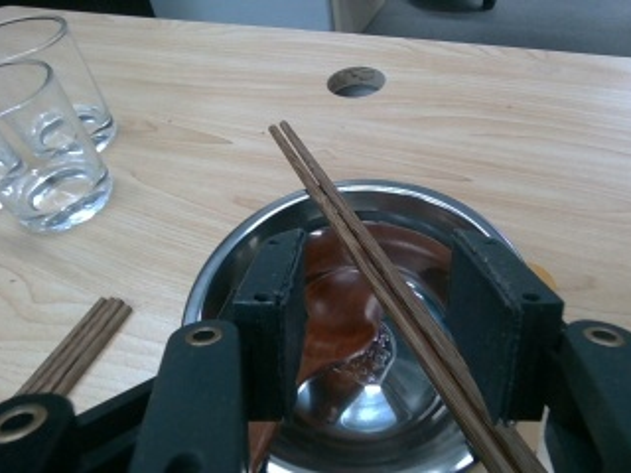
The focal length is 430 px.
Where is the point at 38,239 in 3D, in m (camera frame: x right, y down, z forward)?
(-0.179, 0.002, 0.288)

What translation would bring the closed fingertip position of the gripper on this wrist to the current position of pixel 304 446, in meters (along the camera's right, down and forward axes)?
(-0.020, 0.069, 0.042)

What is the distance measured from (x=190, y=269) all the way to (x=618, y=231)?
0.794ft

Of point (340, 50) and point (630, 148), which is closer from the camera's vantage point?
point (630, 148)

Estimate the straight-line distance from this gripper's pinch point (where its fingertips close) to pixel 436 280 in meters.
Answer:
0.096

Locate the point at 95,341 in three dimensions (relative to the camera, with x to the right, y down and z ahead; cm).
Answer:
(-11.1, 5.4, 22.4)

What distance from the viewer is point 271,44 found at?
0.427 metres

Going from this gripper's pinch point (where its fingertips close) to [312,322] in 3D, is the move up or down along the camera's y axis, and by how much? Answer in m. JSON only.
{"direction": "down", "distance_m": 0.031}

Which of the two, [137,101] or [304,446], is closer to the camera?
[304,446]

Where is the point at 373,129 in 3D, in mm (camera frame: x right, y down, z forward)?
(43, -80, 315)

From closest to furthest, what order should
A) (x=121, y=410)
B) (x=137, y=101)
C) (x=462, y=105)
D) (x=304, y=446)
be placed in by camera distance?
1. (x=121, y=410)
2. (x=304, y=446)
3. (x=462, y=105)
4. (x=137, y=101)

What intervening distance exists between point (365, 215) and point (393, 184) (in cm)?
2.0

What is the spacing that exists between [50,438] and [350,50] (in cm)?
40.4

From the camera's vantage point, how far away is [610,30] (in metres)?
1.422

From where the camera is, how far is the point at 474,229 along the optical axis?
180 mm

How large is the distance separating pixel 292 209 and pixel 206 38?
33.4 centimetres

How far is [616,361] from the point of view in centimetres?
6.0

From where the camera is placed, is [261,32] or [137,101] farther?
[261,32]

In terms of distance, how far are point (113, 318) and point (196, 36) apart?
346 millimetres

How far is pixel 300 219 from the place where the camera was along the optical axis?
0.679 ft

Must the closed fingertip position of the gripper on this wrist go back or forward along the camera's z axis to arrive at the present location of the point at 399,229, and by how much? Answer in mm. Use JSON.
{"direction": "forward", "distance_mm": 92}

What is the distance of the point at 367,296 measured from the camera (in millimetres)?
201

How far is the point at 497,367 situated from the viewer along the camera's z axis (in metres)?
0.075

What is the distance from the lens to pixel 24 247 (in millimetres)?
284

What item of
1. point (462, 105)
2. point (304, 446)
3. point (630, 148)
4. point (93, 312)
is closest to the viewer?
point (304, 446)

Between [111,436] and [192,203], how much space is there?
0.776 ft

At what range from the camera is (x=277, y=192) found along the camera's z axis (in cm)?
28.5
